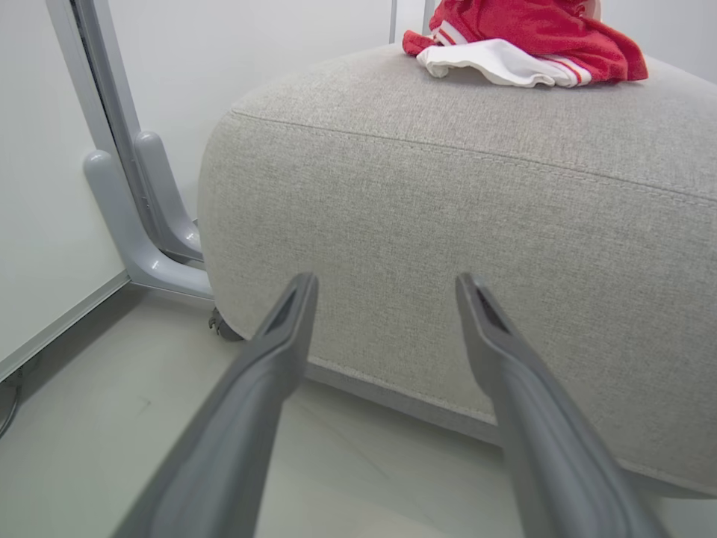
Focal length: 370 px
nearer the camera? the striped garment @ (532, 41) or the spot at (79, 67)
Answer: striped garment @ (532, 41)
Tell me the distance from the viewpoint to the spot at (80, 127). Answer in centimetres. Roughly is fine. Just the number.
Answer: 43
the camera and the seat @ (517, 225) more than 10 cm apart? True or false?
Answer: true
camera to the spot at (406, 429) distance pls
Answer in centimetres. Roughly is fine. Just the number.
Answer: 43
